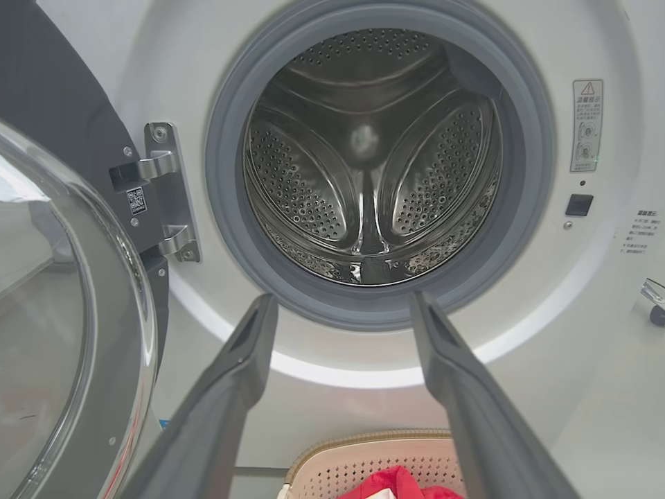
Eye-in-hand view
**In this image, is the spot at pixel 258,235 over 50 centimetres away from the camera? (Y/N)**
N

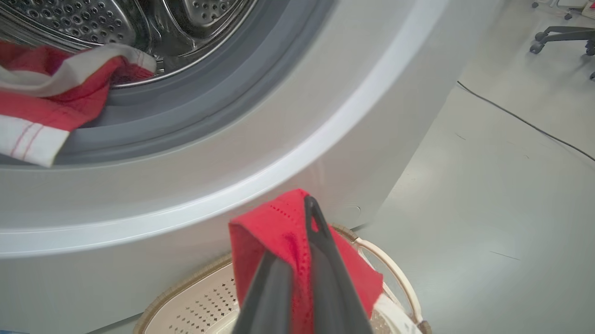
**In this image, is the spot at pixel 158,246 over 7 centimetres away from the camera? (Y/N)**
Y

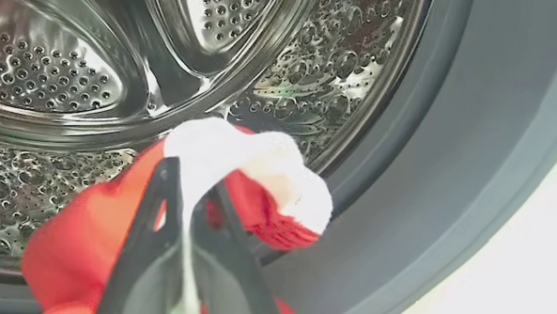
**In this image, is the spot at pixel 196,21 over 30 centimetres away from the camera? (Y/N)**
Y

